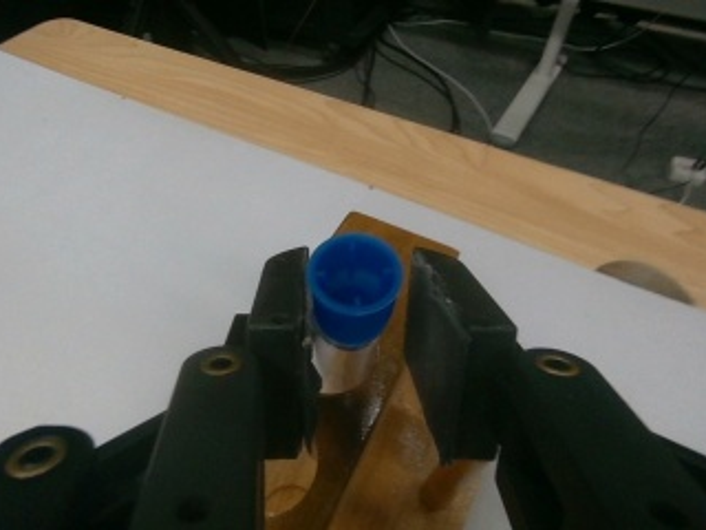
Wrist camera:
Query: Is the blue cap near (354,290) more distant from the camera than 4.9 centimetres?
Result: Yes
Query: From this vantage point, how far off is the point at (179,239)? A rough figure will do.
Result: 25 centimetres or so.
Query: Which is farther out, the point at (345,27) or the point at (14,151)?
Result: The point at (345,27), I'd say.
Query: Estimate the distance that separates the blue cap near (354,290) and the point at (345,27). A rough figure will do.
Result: Roughly 152 centimetres in a straight line.
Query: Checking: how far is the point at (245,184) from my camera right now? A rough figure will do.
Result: It's about 28 centimetres away.
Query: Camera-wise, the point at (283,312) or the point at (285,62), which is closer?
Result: The point at (283,312) is closest.
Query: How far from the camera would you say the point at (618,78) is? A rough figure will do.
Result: That's 154 centimetres.
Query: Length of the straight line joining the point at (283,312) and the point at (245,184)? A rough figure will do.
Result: ~22 centimetres
